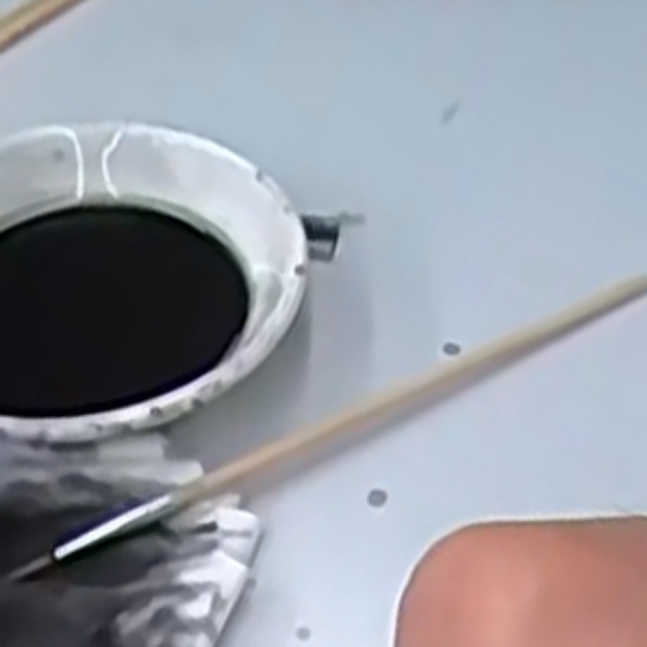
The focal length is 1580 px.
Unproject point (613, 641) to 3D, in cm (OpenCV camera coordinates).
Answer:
(1.7, 1.8, 9.1)

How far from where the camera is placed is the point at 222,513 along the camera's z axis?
1.050 feet

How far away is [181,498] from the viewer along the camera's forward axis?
32.1cm

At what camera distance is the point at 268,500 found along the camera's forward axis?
1.069ft

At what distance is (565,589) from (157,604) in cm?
21.5

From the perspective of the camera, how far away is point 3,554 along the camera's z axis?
312 mm

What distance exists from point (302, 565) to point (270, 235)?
0.077m

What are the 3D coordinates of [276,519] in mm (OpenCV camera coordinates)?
(-9, 40, 324)

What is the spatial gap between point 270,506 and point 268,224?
0.067 m

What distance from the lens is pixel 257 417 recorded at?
0.348 meters

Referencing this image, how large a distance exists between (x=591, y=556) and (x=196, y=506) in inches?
9.07

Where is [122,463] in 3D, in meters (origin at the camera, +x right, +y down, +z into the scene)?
(-0.041, 0.028, 0.325)

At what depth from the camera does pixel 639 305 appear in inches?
14.68

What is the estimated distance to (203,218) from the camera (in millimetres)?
372

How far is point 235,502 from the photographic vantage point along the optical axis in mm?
322

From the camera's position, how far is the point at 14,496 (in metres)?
0.315
